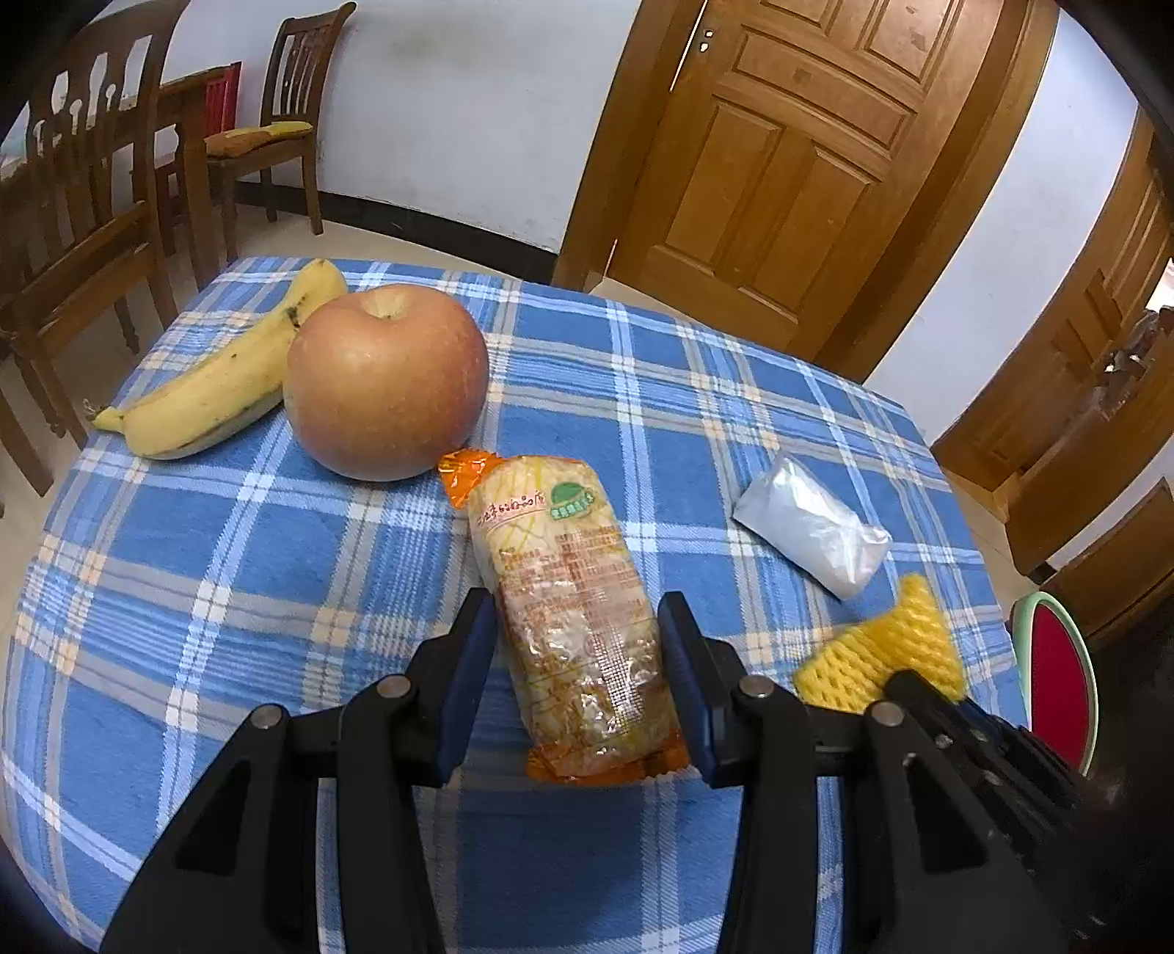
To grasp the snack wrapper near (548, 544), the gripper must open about 4 centimetres.
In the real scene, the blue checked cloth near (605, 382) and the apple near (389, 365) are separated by 12 centimetres, point to point.
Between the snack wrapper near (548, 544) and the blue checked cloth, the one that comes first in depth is the snack wrapper.
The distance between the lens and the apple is 11 centimetres.
